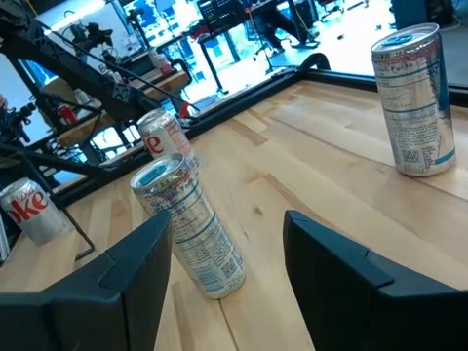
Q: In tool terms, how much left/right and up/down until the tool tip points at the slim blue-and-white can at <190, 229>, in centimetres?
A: 2.3 left / 7.7 down
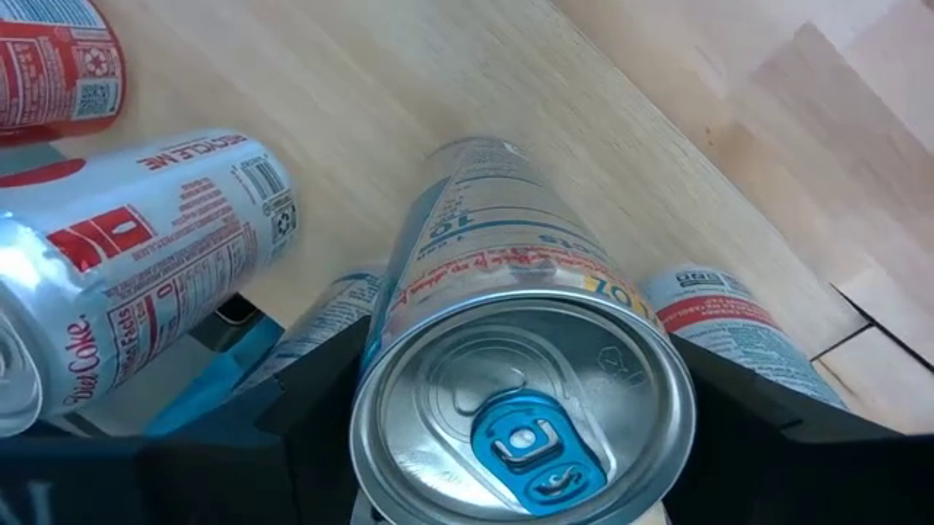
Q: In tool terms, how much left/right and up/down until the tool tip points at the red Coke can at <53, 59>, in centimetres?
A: 15.8 left / 6.5 up
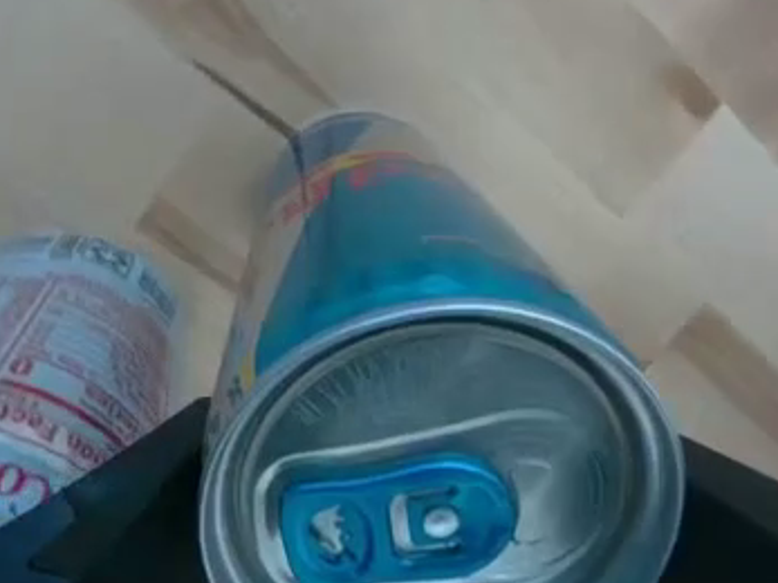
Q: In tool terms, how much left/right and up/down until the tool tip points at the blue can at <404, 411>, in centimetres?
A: 0.4 left / 1.9 up
